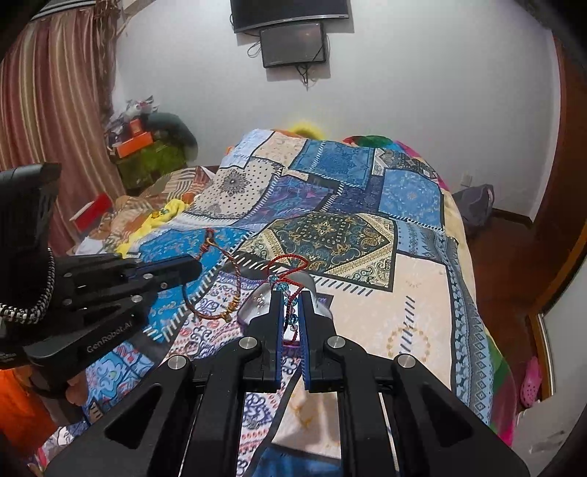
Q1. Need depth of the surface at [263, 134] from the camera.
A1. roughly 79.5 centimetres

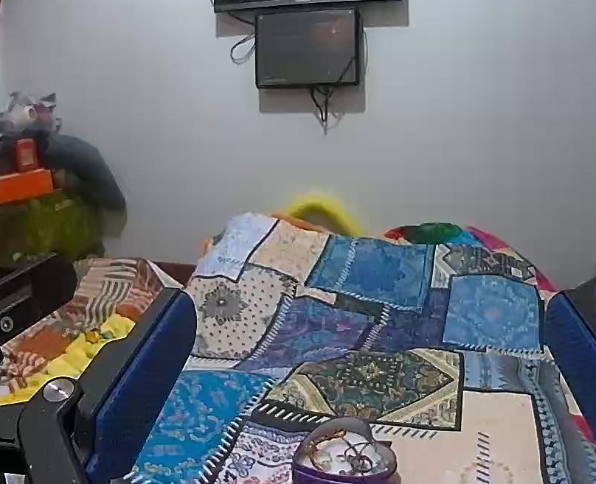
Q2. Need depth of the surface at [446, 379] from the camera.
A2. roughly 55.9 centimetres

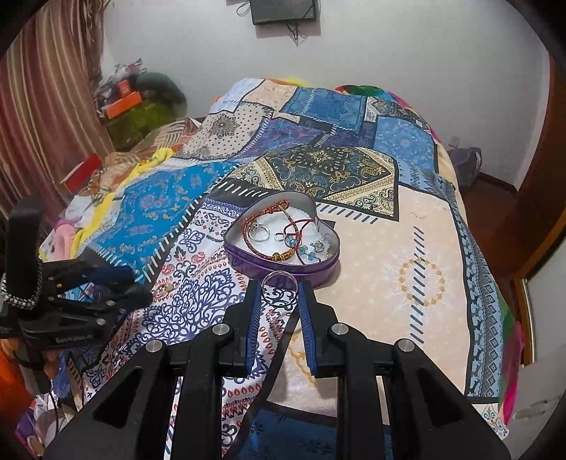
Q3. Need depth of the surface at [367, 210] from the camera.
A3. roughly 24.8 centimetres

